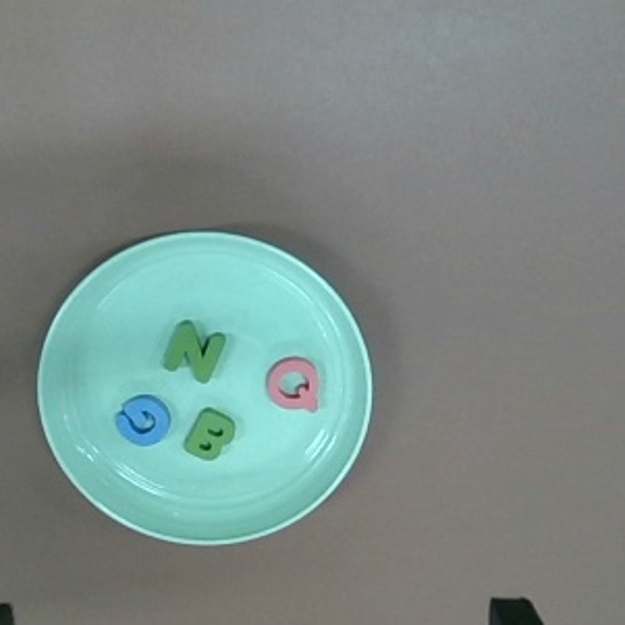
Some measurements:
For a two-finger grasp, how wide is the mint green plate, in centimeters? Return JSON. -> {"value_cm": 19.6}
depth of the mint green plate
[centimeters] Return JSON. -> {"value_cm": 48.4}
